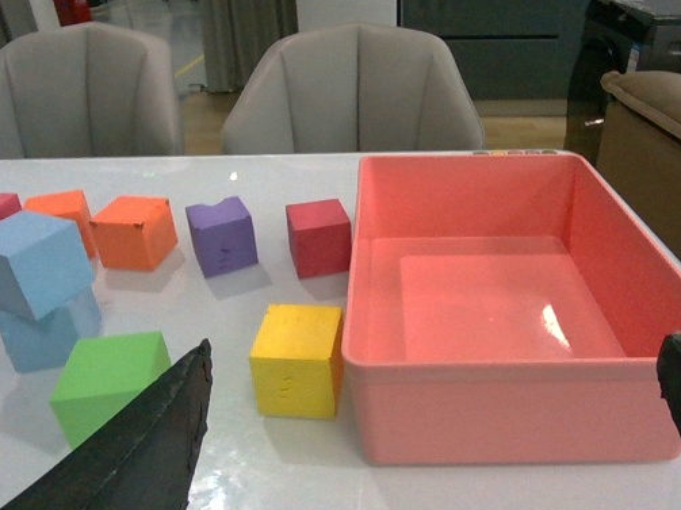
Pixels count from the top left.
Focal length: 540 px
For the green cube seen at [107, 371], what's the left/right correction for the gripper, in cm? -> left: 19.1
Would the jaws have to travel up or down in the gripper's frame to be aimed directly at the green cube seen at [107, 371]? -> down
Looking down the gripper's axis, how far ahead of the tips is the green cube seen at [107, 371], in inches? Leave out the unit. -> 7.8
